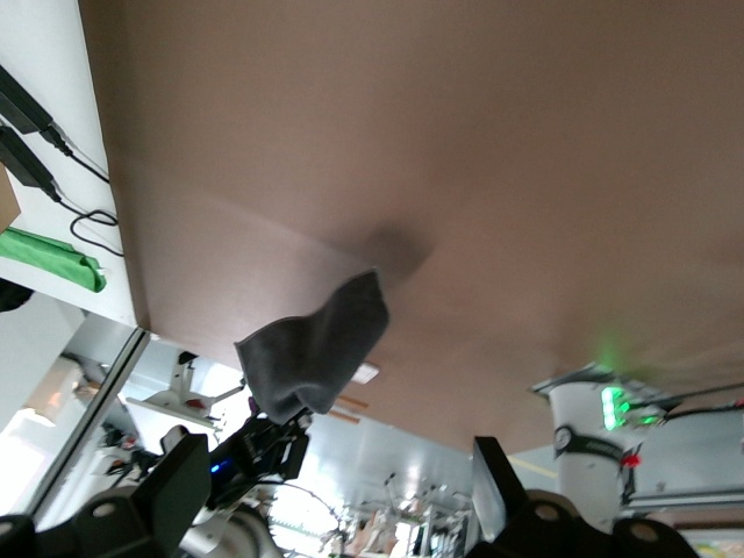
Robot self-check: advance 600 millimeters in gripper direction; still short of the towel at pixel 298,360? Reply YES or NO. NO
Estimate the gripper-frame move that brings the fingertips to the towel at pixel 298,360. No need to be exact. left: 87 millimeters / down: 97 millimeters / forward: 428 millimeters
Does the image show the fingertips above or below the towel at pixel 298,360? below
